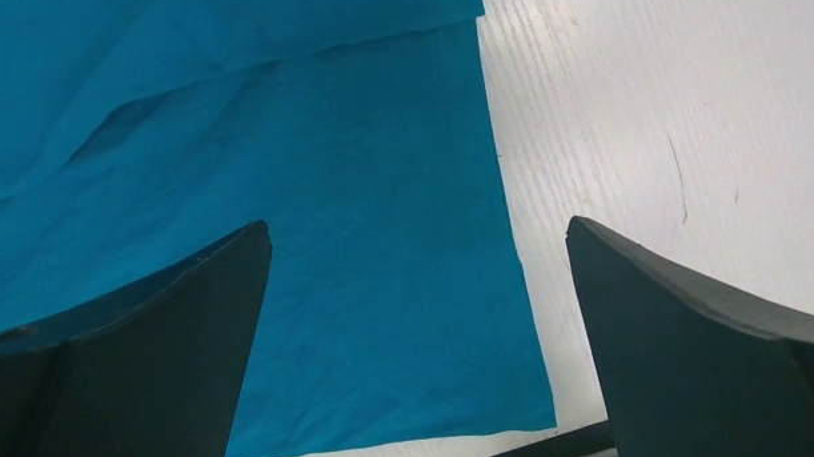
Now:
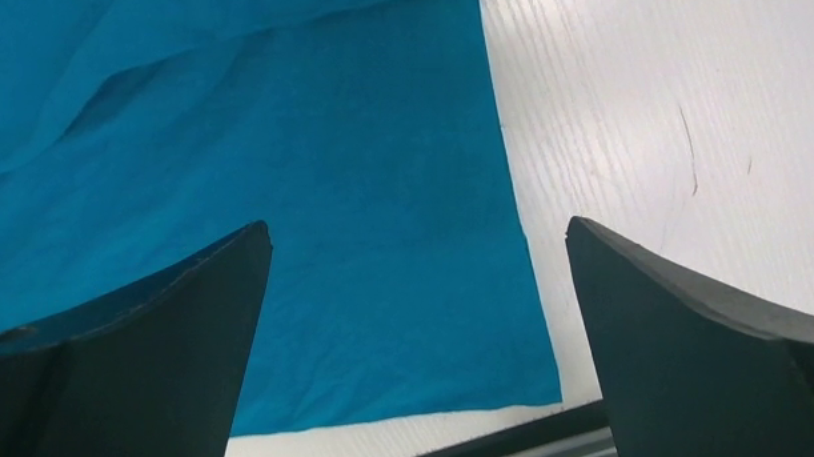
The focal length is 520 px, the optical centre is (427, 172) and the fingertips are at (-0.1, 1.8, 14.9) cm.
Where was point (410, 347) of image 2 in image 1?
[407, 371]
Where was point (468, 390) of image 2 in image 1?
[462, 415]
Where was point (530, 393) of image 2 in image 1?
[525, 418]
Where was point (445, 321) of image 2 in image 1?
[441, 346]
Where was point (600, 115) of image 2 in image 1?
[593, 145]
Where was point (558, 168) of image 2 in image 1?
[553, 197]
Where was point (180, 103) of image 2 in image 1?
[185, 132]
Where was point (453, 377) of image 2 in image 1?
[449, 402]
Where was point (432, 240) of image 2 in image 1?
[429, 266]
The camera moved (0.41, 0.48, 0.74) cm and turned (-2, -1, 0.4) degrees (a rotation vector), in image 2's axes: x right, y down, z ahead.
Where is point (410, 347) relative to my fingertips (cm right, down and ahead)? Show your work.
Match in image 1: (407, 371)
Lens distortion: small
Without the rotation = (407, 371) rotated by (2, 1, -0.4) degrees = (418, 350)
Disparity in x = 418 − 410 = 8 px, too small to triangulate
Depth ≈ 30.6 cm
Right of the camera = (x − centre x) × depth ÷ focal length = (410 − 427) × 30.6 ÷ 520 = -1.0 cm
Down from the camera = (y − centre y) × depth ÷ focal length = (347 − 172) × 30.6 ÷ 520 = 10.3 cm
From the fingertips = (right, down, depth) − fingertips = (-1.0, 10.3, 30.6) − (-0.1, 1.8, 14.9) = (-0.9, 8.5, 15.7) cm
If I closed now, would that point be between the fingertips? no
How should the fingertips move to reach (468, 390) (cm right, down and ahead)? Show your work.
Match in image 1: (462, 415)
Lens distortion: small
Without the rotation = (462, 415) rotated by (2, 1, -0.4) degrees = (472, 393)
Disparity in x = 472 − 468 = 4 px, too small to triangulate
Depth ≈ 31.2 cm
Right of the camera = (x − centre x) × depth ÷ focal length = (468 − 427) × 31.2 ÷ 520 = 2.5 cm
Down from the camera = (y − centre y) × depth ÷ focal length = (390 − 172) × 31.2 ÷ 520 = 13.1 cm
From the fingertips = (right, down, depth) − fingertips = (2.5, 13.1, 31.2) − (-0.1, 1.8, 14.9) = (2.6, 11.3, 16.3) cm
If I closed now, would that point be between the fingertips? no
